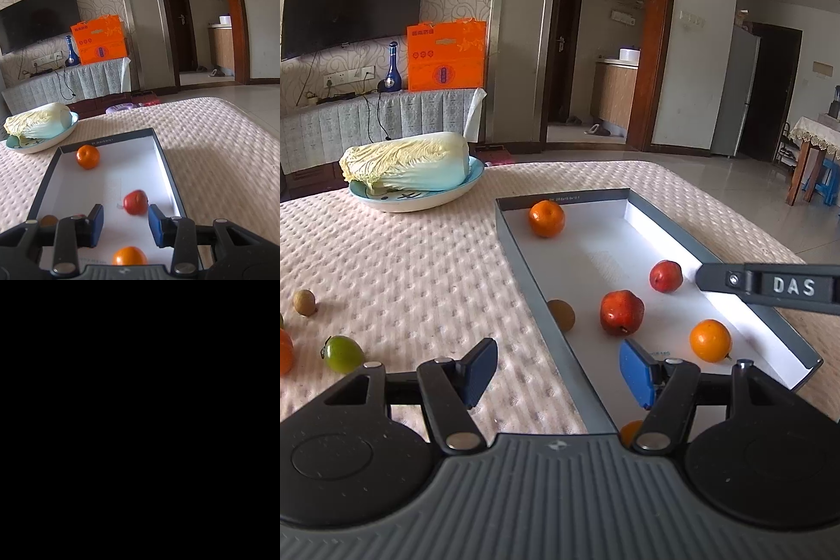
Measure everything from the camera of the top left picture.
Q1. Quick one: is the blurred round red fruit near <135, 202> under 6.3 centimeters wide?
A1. yes

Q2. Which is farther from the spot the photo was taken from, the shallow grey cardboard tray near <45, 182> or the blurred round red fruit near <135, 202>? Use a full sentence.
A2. Comparing how far the shallow grey cardboard tray near <45, 182> and the blurred round red fruit near <135, 202> are from the camera, the farther is the shallow grey cardboard tray.

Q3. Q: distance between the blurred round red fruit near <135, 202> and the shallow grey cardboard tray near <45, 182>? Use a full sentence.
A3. The straight-line distance between the blurred round red fruit near <135, 202> and the shallow grey cardboard tray near <45, 182> is 5.5 inches.

